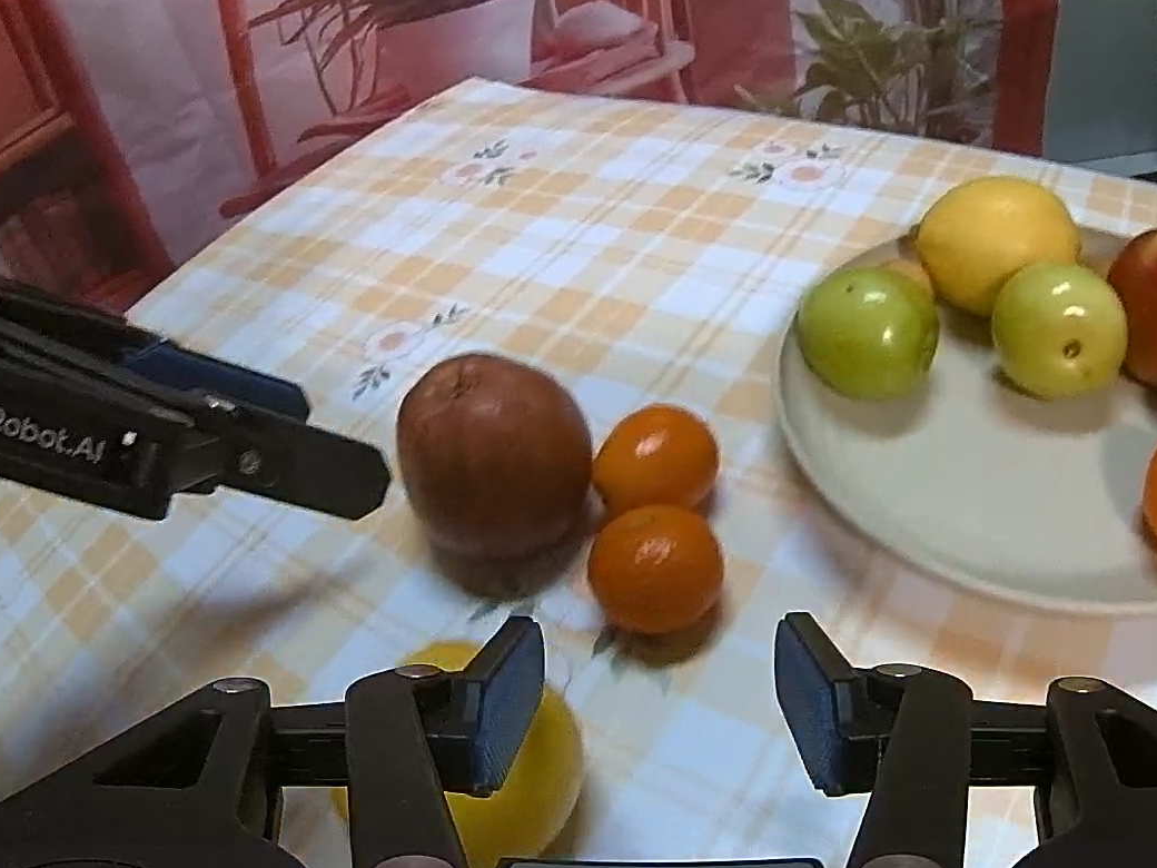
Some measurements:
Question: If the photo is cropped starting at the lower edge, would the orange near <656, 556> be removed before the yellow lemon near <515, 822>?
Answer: No.

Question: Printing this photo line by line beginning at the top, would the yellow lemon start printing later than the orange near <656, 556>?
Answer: Yes.

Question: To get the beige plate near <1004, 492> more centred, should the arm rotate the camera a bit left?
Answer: No.

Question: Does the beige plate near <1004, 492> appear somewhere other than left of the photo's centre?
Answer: Yes.

